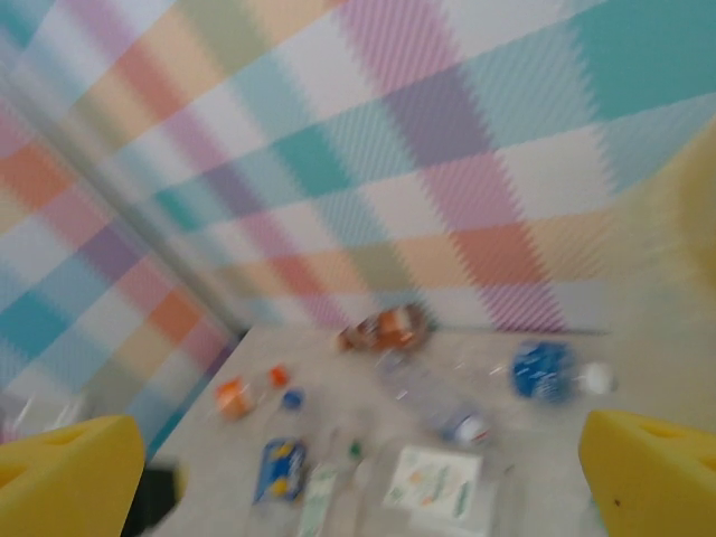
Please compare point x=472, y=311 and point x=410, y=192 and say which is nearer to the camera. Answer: point x=410, y=192
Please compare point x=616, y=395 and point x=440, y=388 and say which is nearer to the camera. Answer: point x=616, y=395
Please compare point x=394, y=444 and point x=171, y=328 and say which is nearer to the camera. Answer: point x=394, y=444
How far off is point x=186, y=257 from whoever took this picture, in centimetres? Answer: 87.6
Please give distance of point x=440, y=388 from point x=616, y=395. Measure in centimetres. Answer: 18.0
